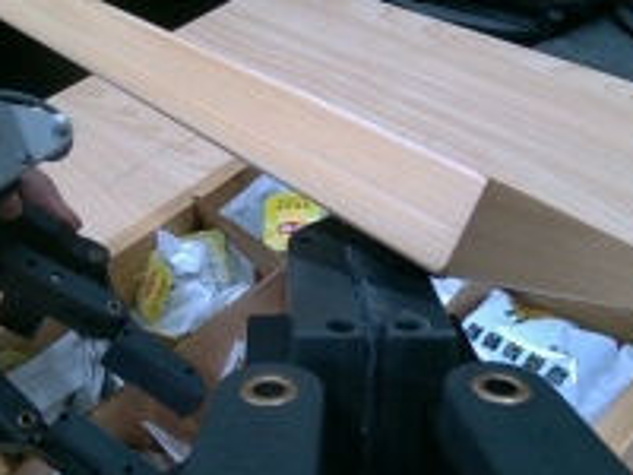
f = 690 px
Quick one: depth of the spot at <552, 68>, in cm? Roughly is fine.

51 centimeters

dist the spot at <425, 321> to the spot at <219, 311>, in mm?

213 millimeters

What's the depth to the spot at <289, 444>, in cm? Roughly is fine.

6 centimeters

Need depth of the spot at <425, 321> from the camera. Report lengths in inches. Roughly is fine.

3 inches

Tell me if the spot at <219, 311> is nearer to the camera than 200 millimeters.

No

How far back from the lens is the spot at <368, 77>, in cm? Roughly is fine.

54 centimeters

